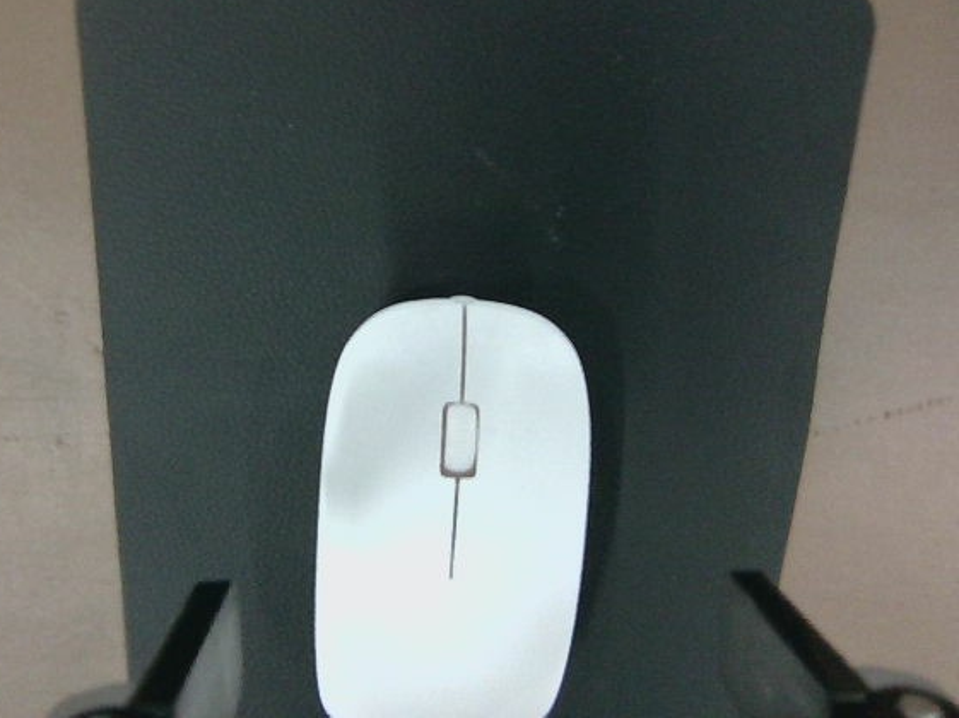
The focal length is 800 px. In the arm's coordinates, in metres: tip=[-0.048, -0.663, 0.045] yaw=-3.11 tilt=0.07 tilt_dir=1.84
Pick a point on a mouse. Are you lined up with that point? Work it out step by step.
Mouse: pixel (455, 448)
Where the gripper would land: (467, 556)
Gap right in the image ≈ -0.002 m
Gap up in the image ≈ 0.024 m
Image right, in the arm's axes = (cos(yaw), sin(yaw)) = (cos(-3.11), sin(-3.11)) = (-1.000, -0.032)
Image up, in the arm's axes = (-sin(yaw), cos(yaw)) = (0.032, -1.000)
Move = gap right × image right + gap up × image up = -0.002 × (-1.000, -0.032) + 0.024 × (0.032, -1.000) = (0.003, -0.024) m
Goal = tip + move = (-0.048, -0.663) + (0.003, -0.024) = (-0.045, -0.687) m
Length of the move = √(0.003² + (-0.024)²) = 0.024 m
Lined up (within 0.02 m)? 0.024 ≥ 0.02, so no
